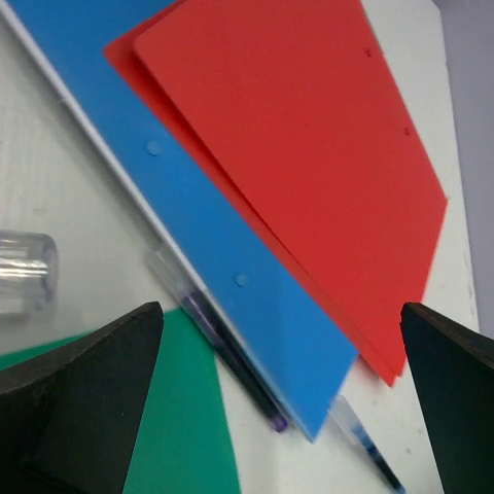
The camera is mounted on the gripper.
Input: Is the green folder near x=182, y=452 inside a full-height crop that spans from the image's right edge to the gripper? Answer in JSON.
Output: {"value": "no"}
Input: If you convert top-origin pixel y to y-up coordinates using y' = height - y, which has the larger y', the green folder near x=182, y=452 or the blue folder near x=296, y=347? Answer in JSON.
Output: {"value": "the blue folder"}
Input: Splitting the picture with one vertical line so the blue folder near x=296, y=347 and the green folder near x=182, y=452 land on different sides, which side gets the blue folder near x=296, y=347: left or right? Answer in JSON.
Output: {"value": "right"}
